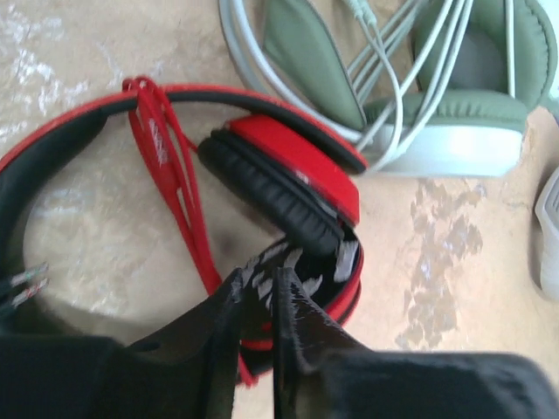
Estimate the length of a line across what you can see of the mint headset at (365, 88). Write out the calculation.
Physical size ~ 19.5 cm
Endpoints: (250, 88), (557, 88)
Size in the image = 557 - 250 = 307 px
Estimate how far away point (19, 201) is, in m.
0.145
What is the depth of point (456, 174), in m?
0.215
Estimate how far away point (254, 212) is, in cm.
24.3
